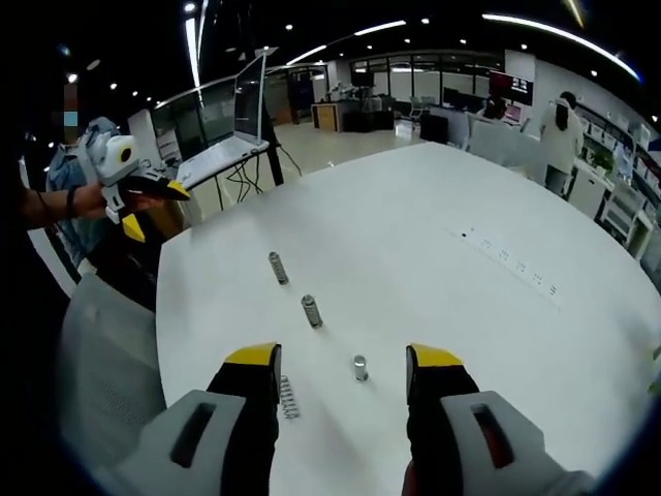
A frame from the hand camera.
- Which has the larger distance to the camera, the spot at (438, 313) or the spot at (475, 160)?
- The spot at (475, 160) sits farther back.
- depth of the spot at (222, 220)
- I'd estimate 20.1 inches.
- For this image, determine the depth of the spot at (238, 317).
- Roughly 11.3 inches from the viewpoint.
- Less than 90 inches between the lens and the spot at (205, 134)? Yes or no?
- no
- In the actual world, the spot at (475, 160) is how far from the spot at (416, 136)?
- Looks like 155.1 inches.
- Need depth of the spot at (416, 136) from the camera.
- 154.1 inches.
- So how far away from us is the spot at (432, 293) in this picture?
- The spot at (432, 293) sits about 11.4 inches away.
